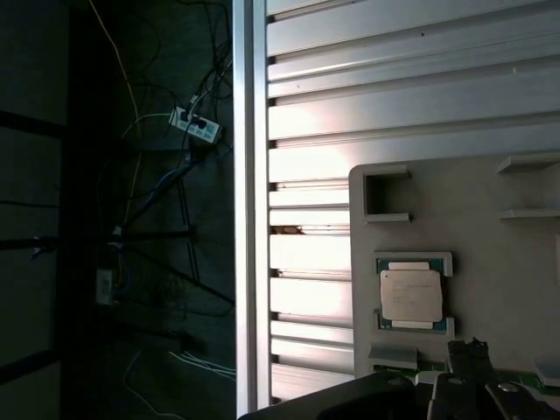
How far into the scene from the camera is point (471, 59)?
0.26 metres

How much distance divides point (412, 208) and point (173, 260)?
1197 mm

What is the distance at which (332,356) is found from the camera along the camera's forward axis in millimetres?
291

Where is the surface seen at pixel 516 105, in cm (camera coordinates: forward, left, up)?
(25.4, -17.5, 8.1)

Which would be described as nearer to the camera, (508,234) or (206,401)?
(508,234)

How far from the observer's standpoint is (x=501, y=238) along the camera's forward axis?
24.3cm

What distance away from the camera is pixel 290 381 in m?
0.30

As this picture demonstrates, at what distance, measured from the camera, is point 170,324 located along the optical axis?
1.34 meters

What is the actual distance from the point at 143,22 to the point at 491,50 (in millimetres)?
1460

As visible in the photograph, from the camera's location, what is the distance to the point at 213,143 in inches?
50.86

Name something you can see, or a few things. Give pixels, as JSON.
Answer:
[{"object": "cpu", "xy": [409, 296]}]

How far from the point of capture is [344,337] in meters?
0.29

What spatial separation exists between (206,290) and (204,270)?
0.254 ft

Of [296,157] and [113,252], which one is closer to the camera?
[296,157]

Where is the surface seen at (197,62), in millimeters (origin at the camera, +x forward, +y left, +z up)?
(1313, 314, 581)

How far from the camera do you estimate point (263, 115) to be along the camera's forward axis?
308 mm

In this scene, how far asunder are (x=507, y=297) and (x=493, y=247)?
0.119ft
